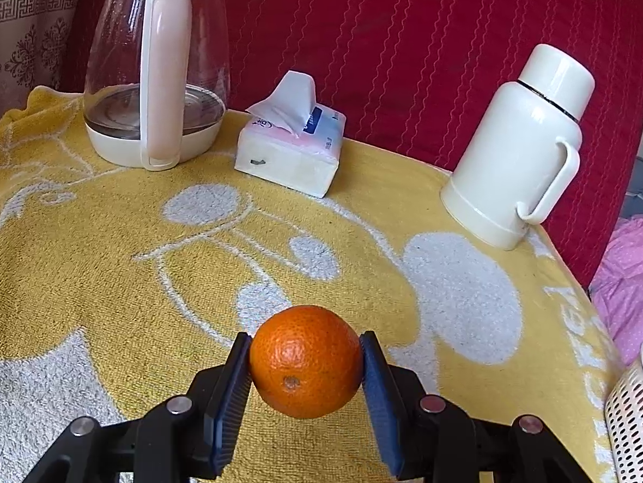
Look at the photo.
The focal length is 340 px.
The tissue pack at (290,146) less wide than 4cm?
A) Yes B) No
B

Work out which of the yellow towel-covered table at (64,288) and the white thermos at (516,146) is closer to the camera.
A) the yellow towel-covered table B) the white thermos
A

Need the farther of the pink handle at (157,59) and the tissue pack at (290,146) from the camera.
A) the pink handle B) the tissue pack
B

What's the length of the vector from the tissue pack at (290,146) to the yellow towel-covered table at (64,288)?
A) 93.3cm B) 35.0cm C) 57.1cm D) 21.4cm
D

